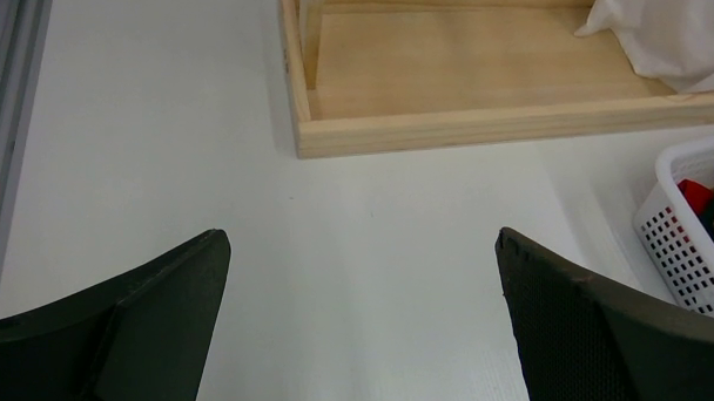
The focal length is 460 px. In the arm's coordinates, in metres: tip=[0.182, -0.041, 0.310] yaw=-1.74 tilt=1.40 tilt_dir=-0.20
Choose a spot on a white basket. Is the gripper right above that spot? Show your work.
White basket: at (684, 253)
Where the gripper would land: (319, 372)
Error right in the image ≈ 0.353 m
Error up in the image ≈ 0.107 m
Image right, in the arm's axes = (cos(yaw), sin(yaw)) = (cos(-1.74), sin(-1.74)) = (-0.168, -0.986)
Image up, in the arm's axes = (-sin(yaw), cos(yaw)) = (0.986, -0.168)
Move = error right × image right + error up × image up = 0.353 × (-0.168, -0.986) + 0.107 × (0.986, -0.168) = (0.046, -0.366) m
New position = tip + move = (0.182, -0.041) + (0.046, -0.366) = (0.228, -0.407) m
Distance to move = √(0.046² + (-0.366)²) = 0.369 m
Lined up (within 0.02 m)? 0.369 ≥ 0.02, so no
